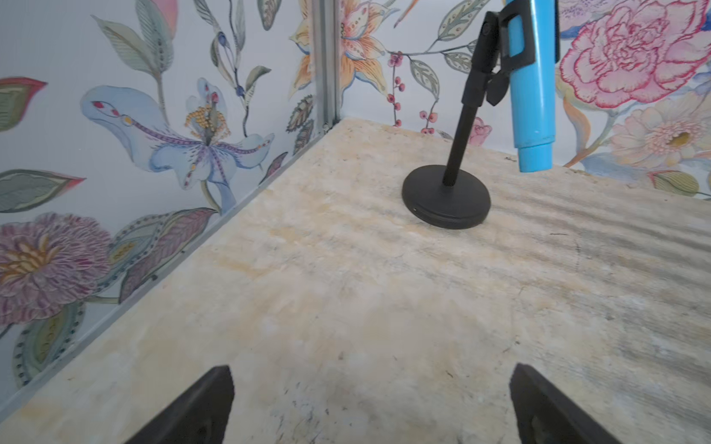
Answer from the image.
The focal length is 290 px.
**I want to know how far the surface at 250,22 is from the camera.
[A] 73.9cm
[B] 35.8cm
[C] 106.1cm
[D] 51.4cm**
B

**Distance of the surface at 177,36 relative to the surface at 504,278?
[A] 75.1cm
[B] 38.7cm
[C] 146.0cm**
B

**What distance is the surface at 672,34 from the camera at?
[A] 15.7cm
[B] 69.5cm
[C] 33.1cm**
C

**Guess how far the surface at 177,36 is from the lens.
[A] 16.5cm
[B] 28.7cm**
B

